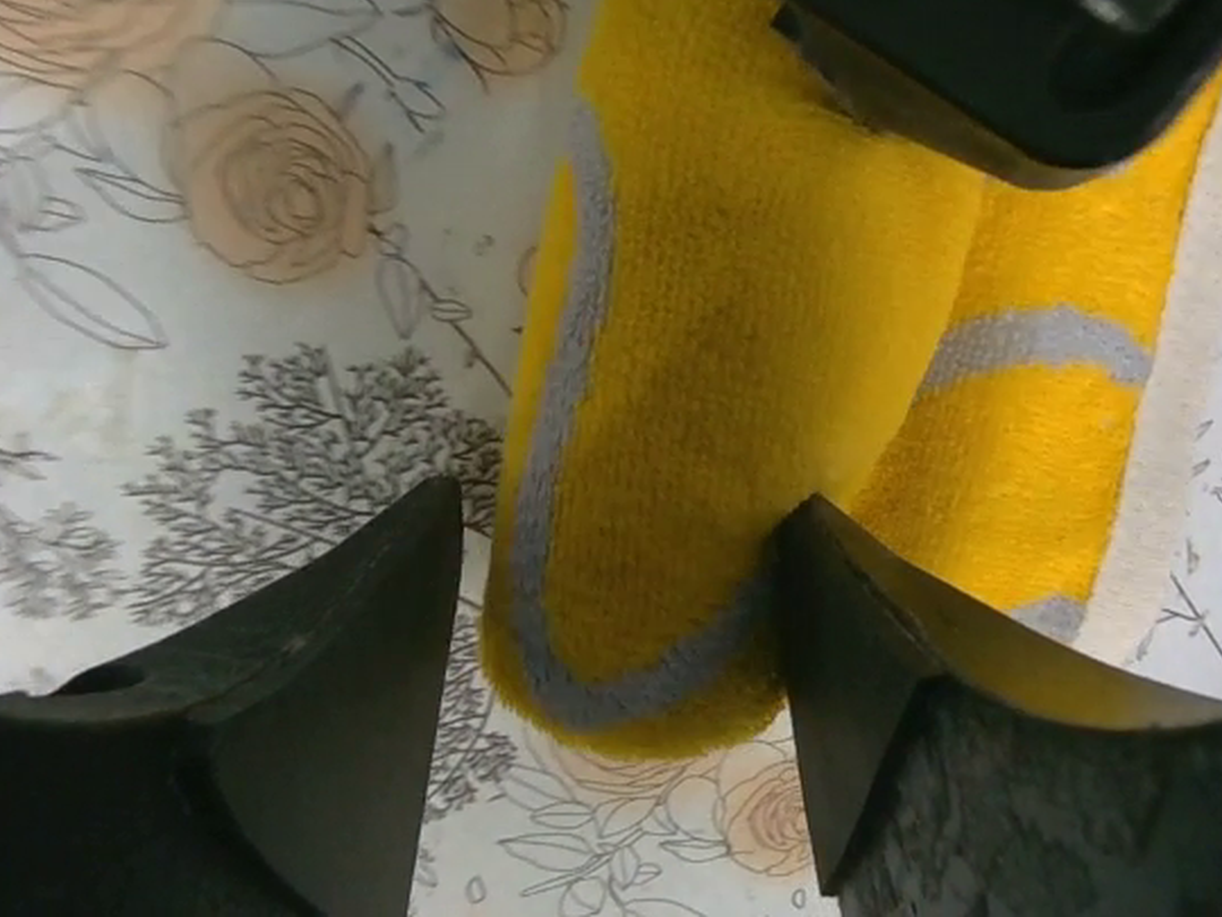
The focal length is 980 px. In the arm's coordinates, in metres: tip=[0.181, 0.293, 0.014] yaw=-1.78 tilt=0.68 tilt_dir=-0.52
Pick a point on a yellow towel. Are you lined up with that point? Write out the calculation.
Yellow towel: pixel (772, 243)
Spot straight below the gripper: (612, 499)
Gap right in the picture ≈ 0.012 m
Gap up in the picture ≈ 0.041 m
Picture right, in the arm's axes = (cos(yaw), sin(yaw)) = (cos(-1.78), sin(-1.78)) = (-0.208, -0.978)
Picture up, in the arm's axes = (-sin(yaw), cos(yaw)) = (0.978, -0.208)
Move = gap right * picture right + gap up * picture up = 0.012 * (-0.208, -0.978) + 0.041 * (0.978, -0.208) = (0.038, -0.020) m
Goal = tip + move = (0.181, 0.293) + (0.038, -0.020) = (0.219, 0.273) m
Distance to move = sqrt(0.038^2 + (-0.020)^2) = 0.043 m
Lined up (within 0.02 m)? 0.043 >= 0.02, so no
